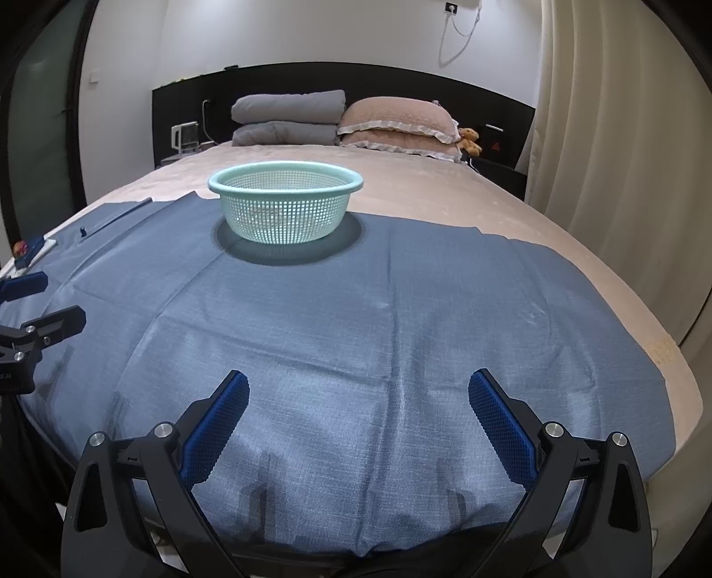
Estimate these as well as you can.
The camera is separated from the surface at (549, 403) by 6.5 inches.
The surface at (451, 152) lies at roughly 50.1 inches from the camera.
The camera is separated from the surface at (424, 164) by 40.5 inches.
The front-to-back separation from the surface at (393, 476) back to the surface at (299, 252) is 7.1 inches.
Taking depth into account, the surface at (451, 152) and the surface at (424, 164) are 15.8 inches apart.
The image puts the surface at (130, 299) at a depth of 8.4 inches.
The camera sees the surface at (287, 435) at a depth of 5.8 inches.
